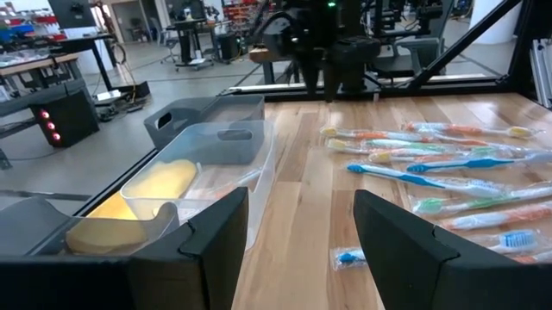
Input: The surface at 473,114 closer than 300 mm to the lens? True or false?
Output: false
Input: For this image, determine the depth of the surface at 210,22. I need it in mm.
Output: Close to 4515 mm.
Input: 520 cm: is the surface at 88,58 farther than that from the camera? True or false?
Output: false
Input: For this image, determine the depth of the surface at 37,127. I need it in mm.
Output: 3556 mm.
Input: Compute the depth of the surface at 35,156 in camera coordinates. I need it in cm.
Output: Maybe 286.8 cm.
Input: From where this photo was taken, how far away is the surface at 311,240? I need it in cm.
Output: The surface at 311,240 sits about 30.8 cm away.
